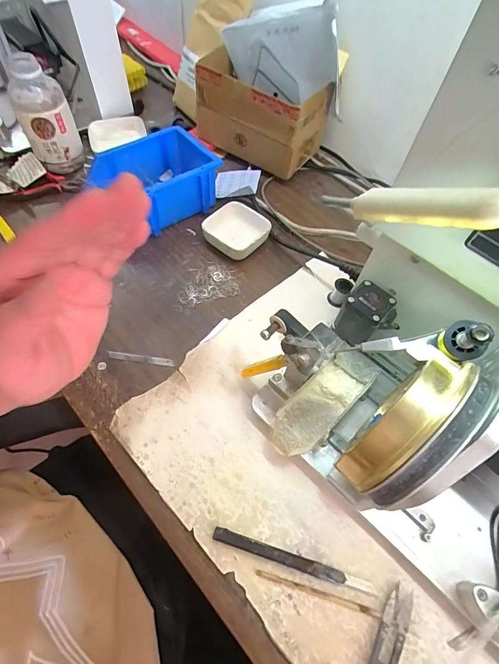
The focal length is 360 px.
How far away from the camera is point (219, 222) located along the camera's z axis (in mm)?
540

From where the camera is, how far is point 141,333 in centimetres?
46.5

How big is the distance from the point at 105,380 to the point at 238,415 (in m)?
0.164

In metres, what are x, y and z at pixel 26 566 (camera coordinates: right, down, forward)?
(-0.176, 0.186, 0.282)

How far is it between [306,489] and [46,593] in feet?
0.799

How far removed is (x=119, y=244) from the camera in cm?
23.3

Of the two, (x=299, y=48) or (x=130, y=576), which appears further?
(x=299, y=48)

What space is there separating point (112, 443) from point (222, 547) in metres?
0.157

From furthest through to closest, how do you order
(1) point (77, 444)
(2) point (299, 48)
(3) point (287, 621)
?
(2) point (299, 48) > (1) point (77, 444) > (3) point (287, 621)

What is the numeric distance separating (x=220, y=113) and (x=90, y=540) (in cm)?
63.8

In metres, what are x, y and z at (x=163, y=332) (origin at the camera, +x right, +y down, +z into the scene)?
(-0.114, 0.000, 0.469)

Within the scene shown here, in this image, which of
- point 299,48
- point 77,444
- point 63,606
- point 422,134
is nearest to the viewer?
point 422,134

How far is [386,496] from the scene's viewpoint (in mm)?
230

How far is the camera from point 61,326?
243mm

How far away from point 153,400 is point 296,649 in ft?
0.882

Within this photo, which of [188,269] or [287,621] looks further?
[188,269]

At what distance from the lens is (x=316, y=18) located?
0.513 meters

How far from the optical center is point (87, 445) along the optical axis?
19.61 inches

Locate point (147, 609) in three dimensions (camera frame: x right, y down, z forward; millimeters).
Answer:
(-97, 265, 340)

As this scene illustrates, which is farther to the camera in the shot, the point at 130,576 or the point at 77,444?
the point at 77,444

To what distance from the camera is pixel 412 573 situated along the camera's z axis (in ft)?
1.123

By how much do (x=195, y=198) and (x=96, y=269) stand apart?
357mm

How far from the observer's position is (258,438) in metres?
0.400
